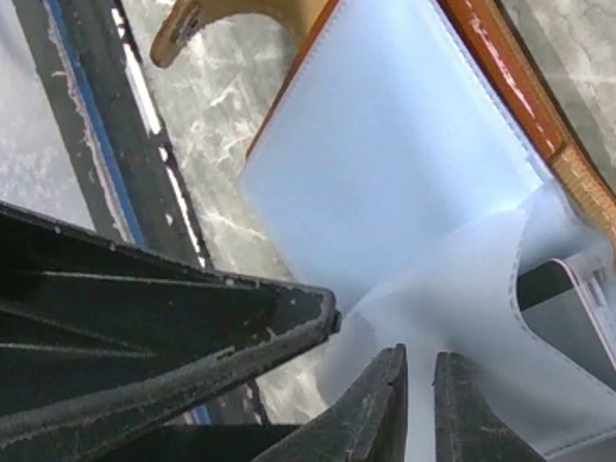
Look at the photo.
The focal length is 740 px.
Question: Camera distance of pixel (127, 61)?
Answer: 29.5 cm from the camera.

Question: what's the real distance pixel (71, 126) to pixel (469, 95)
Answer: Estimated: 27.8 cm.

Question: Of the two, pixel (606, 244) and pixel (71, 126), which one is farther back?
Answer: Pixel (71, 126), it's more distant.

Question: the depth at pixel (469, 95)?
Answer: Pixel (469, 95) sits about 12.7 cm away.

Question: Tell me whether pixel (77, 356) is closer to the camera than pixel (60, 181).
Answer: Yep.

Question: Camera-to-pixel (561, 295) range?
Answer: Its depth is about 12.2 cm.

